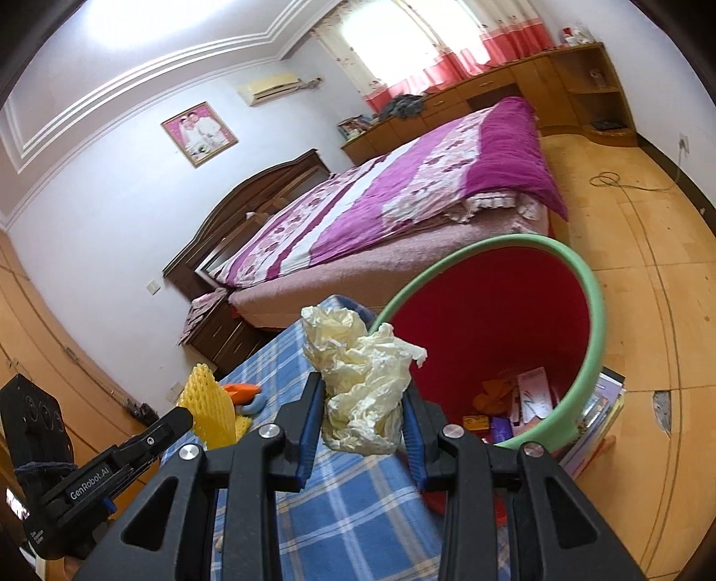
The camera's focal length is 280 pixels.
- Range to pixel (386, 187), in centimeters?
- 115.7 cm.
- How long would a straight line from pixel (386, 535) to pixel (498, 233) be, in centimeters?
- 58.2 cm.
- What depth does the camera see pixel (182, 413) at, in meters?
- 0.156 m.
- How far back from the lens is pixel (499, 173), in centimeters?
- 50.3 cm.
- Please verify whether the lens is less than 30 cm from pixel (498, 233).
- No.
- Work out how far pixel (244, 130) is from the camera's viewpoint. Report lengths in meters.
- 2.216 m.
